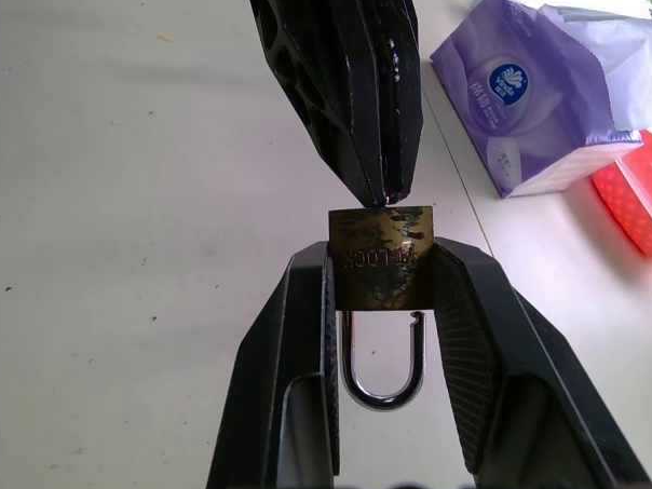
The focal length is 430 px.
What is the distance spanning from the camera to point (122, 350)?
14.6 centimetres

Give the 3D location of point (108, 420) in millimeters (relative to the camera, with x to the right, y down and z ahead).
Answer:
(-70, 56, 135)

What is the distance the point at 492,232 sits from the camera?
0.26 metres

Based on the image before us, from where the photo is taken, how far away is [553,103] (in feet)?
0.80

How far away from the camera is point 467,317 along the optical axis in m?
0.07

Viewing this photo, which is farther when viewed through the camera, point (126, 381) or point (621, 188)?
point (621, 188)

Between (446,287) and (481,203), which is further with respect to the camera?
(481,203)

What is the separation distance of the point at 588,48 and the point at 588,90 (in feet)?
0.09

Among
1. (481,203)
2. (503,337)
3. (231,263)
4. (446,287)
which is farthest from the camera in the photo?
(481,203)

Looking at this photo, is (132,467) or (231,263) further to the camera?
(231,263)

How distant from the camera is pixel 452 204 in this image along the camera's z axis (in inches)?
10.34

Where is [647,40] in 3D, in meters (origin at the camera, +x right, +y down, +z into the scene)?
(0.179, -0.114, 0.234)

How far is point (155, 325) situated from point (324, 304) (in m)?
0.11

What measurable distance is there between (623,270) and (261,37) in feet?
1.01

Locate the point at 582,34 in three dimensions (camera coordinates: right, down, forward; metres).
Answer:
(0.149, -0.122, 0.243)

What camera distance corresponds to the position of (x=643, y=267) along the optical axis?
1.027ft

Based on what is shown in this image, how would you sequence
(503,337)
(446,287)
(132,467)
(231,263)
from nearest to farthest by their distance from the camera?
(503,337) < (446,287) < (132,467) < (231,263)

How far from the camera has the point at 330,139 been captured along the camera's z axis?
0.329 ft

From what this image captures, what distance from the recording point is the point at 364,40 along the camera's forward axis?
0.09 metres

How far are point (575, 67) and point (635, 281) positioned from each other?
0.525 ft

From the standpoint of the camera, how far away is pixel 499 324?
0.212 feet

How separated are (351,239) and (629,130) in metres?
0.24

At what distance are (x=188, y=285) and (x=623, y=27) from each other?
0.885 ft
